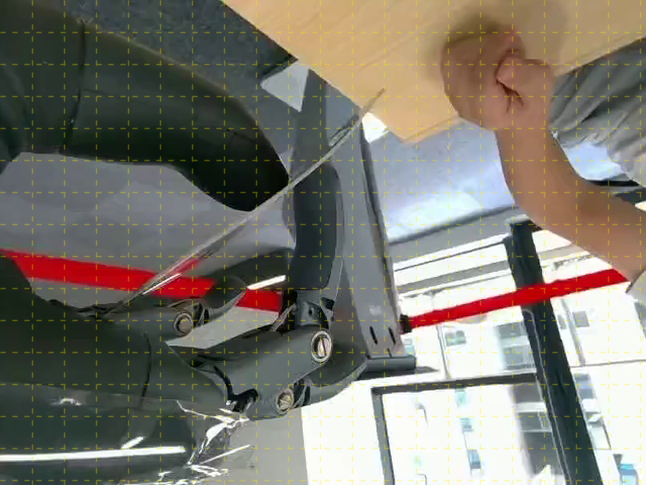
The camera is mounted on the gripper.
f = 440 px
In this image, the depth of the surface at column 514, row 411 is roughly 11ft.
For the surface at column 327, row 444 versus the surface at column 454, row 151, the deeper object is the surface at column 327, row 444.
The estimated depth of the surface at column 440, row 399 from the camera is 12ft.
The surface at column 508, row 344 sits 11ft from the camera.
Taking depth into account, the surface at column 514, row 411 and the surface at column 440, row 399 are 2ft apart.
